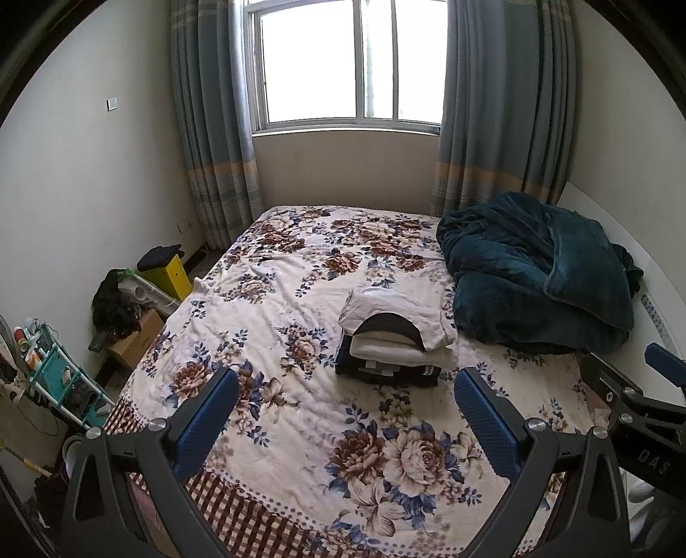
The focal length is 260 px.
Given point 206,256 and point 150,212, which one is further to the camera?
point 206,256

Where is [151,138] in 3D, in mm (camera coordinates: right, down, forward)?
(-1479, -1155, 1328)

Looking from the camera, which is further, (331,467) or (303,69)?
(303,69)

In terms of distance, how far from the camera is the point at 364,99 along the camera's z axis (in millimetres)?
1394

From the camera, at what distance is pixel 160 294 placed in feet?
4.550

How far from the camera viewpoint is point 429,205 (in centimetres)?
164.4

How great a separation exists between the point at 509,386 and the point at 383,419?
1.425ft

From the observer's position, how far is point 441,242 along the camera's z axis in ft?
3.788

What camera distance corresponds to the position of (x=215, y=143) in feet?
5.150

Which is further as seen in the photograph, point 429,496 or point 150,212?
point 150,212

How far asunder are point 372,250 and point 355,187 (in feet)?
2.365

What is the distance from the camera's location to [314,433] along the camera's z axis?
24.01 inches

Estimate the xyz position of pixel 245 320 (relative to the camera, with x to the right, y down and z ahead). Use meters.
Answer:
(-0.368, 0.114, 0.912)

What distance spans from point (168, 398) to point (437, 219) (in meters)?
1.584

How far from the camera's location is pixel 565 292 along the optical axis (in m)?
0.614

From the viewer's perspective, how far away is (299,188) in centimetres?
182.3

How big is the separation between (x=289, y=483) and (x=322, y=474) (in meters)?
0.088

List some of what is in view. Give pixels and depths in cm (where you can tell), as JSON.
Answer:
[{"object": "floral bedspread", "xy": [300, 429], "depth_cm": 61.4}, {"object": "curtained window", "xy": [347, 65]}, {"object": "yellow box", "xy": [169, 275], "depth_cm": 149.6}, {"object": "teal rack", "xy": [56, 369]}, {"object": "cardboard box", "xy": [137, 339], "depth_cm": 117.1}, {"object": "crumpled teal blanket", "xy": [536, 275], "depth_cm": 70.8}]
